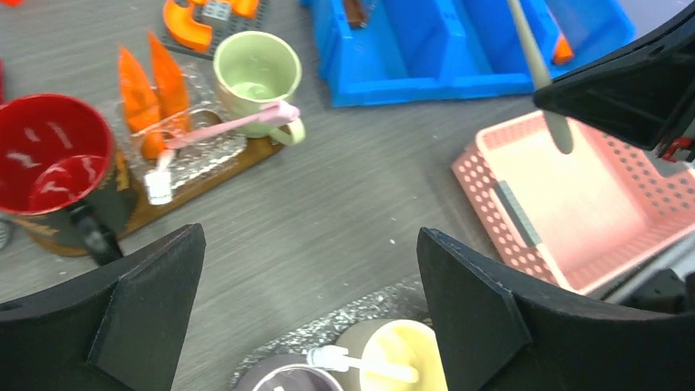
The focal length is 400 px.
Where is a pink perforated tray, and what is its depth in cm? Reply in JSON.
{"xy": [587, 212], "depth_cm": 55.9}
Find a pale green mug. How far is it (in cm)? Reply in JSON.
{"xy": [258, 69], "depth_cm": 45.4}
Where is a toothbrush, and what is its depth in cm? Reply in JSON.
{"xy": [556, 121], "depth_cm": 30.4}
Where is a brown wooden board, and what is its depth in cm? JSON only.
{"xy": [260, 149], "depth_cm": 46.4}
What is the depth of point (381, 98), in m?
0.520
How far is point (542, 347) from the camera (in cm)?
6.7
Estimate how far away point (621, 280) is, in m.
0.531
